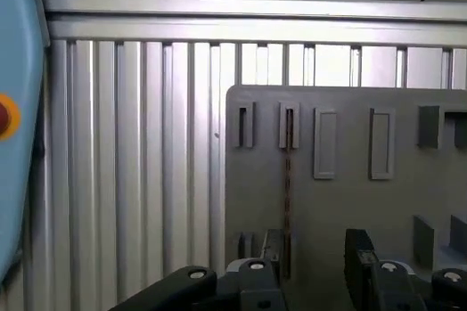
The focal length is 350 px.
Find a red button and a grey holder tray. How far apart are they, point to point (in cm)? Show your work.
Red button: pixel (4, 116), depth ≈ 25.3 cm
Grey holder tray: pixel (380, 155), depth ≈ 28.8 cm
Gap across the image ≈ 28.4 cm
Depth gap = 28.8 - 25.3 = 3.5 cm
Total distance = √(gap across the image² + depth gap²) = √(28.4² + 3.5²) = 28.6 cm
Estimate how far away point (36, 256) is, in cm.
29.8
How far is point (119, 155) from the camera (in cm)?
29.8
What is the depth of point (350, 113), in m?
0.290
